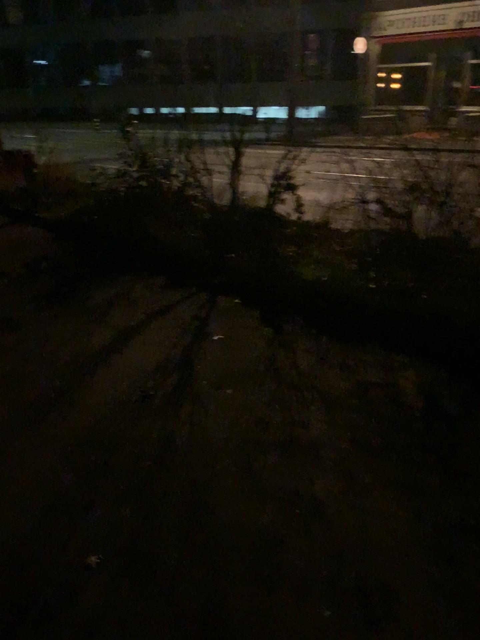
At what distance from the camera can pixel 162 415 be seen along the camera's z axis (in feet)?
8.63

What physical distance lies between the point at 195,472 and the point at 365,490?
689 millimetres

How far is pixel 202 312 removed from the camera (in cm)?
396

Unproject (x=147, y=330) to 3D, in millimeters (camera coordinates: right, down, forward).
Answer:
(-635, 118, 3672)

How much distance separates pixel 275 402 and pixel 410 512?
0.92 metres

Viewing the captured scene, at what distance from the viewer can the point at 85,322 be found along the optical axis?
3.85 meters

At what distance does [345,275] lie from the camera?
3848 millimetres

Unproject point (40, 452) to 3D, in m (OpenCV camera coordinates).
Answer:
(-0.89, 0.62, 2.37)

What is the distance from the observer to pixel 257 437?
243cm

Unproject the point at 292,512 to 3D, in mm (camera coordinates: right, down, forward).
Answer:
(199, 741, 1966)

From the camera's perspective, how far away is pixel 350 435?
2424mm

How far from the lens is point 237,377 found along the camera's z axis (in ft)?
9.77

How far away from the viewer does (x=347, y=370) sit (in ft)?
9.92

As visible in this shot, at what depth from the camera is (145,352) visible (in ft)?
10.9
